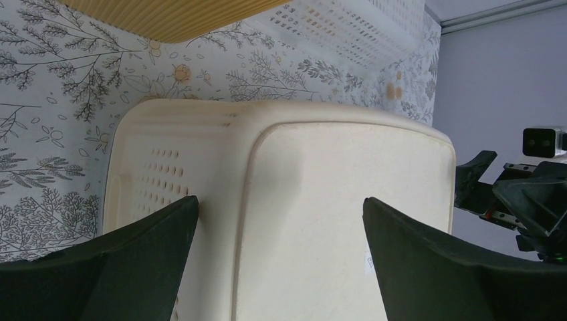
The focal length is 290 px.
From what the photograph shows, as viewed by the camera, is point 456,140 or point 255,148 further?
point 456,140

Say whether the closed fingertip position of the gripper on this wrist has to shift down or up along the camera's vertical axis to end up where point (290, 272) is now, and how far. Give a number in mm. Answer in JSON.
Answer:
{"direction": "down", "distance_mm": 48}

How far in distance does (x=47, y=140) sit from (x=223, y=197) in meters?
0.201

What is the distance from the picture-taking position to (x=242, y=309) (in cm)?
15.0

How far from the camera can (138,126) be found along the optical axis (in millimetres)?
229

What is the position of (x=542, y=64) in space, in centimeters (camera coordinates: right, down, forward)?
(61.2, -23.6, 67.6)

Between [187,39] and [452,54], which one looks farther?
[452,54]

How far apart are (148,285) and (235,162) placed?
6.7cm

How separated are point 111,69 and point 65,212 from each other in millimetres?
137

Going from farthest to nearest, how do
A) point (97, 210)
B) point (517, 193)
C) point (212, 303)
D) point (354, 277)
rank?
point (517, 193), point (97, 210), point (354, 277), point (212, 303)

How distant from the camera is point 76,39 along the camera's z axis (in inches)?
9.81

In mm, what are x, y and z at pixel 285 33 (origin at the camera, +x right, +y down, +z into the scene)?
(0, -182, 401)

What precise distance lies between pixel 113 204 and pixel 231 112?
0.160 m

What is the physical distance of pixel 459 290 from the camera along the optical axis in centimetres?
6.7

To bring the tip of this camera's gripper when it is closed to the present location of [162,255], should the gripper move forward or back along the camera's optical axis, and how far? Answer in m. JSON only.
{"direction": "back", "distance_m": 0.045}

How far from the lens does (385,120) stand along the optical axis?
0.230m

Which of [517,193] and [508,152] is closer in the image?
[517,193]

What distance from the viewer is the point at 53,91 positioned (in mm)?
242

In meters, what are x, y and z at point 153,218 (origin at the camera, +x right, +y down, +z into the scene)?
(-0.049, 0.020, 0.106)

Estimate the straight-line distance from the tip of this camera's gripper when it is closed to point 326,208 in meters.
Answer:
0.055

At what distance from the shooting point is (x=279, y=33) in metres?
0.396

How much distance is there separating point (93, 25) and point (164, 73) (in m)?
0.071

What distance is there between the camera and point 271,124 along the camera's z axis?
0.156 metres

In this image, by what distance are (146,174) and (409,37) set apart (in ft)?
1.431

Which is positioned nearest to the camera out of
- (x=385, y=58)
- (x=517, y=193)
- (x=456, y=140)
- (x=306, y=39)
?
(x=517, y=193)

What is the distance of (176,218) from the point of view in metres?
0.119

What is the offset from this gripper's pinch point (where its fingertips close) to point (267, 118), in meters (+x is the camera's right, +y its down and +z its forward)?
(-0.007, -0.043, 0.005)
